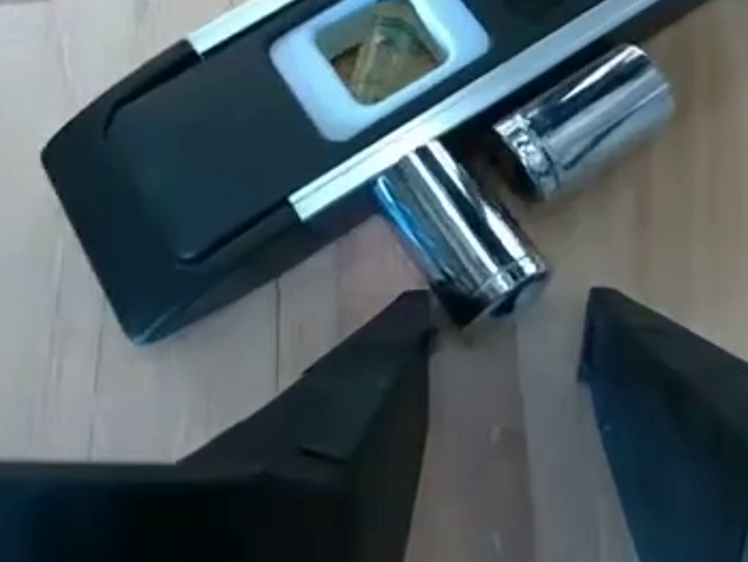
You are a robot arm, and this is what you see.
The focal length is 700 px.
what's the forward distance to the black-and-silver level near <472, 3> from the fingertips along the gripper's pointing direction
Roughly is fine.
Around 2 cm to go.
